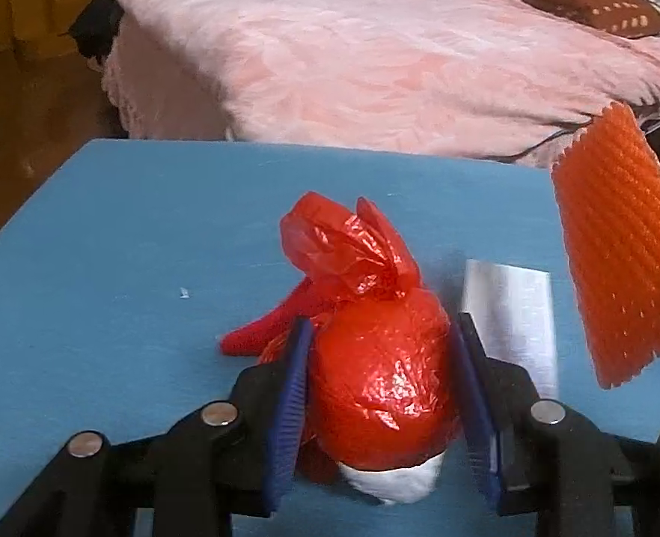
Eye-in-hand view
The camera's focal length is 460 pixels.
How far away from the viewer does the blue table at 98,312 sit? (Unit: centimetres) 27.1 cm or so.
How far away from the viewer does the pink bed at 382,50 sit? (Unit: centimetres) 60.4 cm or so.
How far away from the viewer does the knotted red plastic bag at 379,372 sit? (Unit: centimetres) 10.3 cm or so.
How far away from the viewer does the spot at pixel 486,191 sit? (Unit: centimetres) 39.6 cm or so.
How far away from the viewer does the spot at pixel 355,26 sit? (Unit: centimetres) 62.7 cm or so.
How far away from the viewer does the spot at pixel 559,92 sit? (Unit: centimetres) 72.7 cm or so.
